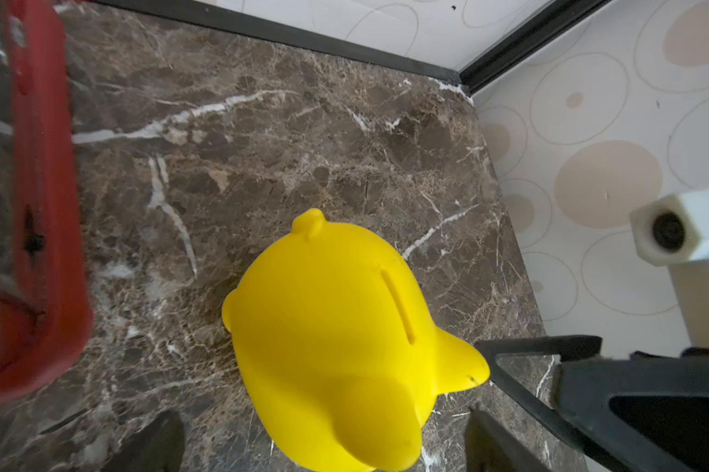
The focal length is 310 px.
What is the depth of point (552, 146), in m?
0.440
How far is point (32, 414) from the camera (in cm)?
13.5
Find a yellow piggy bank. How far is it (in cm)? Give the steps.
Pixel: (349, 362)
Endpoints: (251, 265), (421, 430)
Apparent span = sqrt((421 - 251)^2 + (430 - 265)^2) = 237 px
Actual span ≈ 9.4 cm
Depth = focal length * actual span / apparent span = 310 * 9.4 / 237 = 12.3 cm
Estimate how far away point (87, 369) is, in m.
0.148
